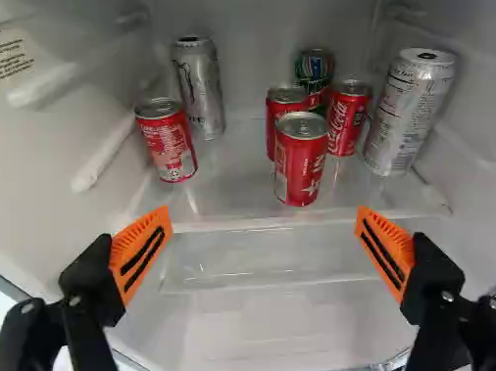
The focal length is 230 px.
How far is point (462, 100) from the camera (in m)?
0.253
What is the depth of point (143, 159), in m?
0.333
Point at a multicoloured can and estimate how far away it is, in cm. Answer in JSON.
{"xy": [315, 69], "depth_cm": 37.8}
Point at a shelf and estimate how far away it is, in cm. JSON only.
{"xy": [235, 189], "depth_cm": 32.7}
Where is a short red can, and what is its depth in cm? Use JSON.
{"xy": [167, 148], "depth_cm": 28.4}
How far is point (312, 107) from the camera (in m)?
0.407
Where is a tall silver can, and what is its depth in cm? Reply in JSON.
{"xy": [200, 91], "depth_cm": 34.3}
